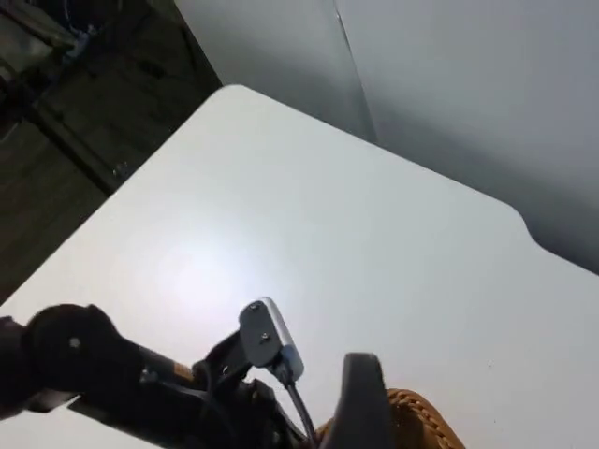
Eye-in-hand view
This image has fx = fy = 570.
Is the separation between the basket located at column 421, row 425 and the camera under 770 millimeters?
yes
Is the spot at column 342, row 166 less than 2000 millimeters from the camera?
yes
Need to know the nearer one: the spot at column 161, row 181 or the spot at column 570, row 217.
the spot at column 570, row 217
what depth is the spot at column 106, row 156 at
roughly 2102 millimeters
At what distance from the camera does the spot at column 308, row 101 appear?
roughly 893 millimeters
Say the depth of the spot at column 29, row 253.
roughly 1981 millimeters
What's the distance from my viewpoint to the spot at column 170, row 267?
roughly 715 millimeters
